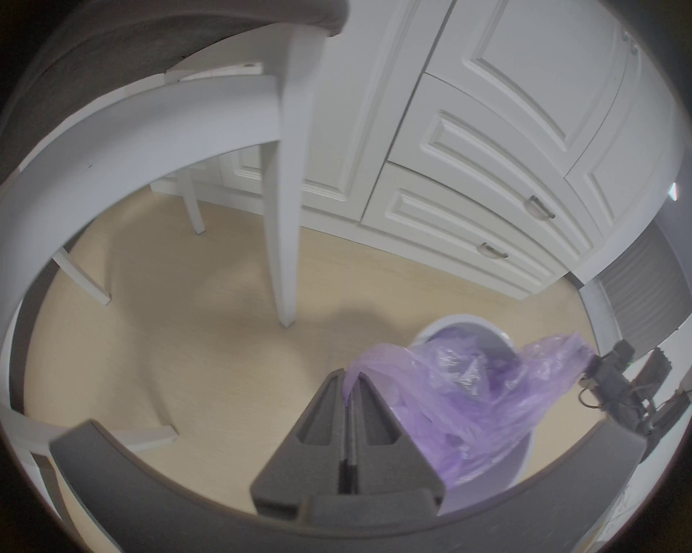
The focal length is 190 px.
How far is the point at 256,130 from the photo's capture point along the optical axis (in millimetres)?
78

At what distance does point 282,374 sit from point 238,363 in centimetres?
8.8

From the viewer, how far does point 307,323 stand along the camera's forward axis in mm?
388

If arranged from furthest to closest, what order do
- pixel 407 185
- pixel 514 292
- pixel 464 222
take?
pixel 514 292, pixel 464 222, pixel 407 185

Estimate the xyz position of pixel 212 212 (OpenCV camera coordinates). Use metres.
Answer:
(-0.413, -0.200, 0.488)

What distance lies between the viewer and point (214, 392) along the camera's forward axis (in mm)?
264

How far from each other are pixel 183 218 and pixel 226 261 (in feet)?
0.820

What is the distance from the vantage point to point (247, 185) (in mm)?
433

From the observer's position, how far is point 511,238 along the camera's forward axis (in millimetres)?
410

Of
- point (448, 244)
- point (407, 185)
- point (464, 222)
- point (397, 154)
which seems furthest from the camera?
point (448, 244)

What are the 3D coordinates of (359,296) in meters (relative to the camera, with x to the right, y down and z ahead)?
(0.035, 0.048, 0.458)

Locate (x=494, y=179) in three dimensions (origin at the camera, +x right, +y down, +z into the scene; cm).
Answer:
(32.2, -21.0, 30.7)

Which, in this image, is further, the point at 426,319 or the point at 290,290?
the point at 426,319

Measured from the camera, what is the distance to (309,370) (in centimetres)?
33.6

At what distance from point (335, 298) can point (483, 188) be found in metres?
0.426

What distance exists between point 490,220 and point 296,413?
61.0cm

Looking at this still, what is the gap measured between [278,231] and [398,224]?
0.379 m

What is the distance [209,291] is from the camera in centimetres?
36.5

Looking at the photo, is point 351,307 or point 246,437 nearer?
point 246,437

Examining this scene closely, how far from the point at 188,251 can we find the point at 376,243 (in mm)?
524

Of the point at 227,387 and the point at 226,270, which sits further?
the point at 226,270

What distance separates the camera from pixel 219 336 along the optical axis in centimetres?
32.2

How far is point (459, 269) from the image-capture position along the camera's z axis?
0.562 metres
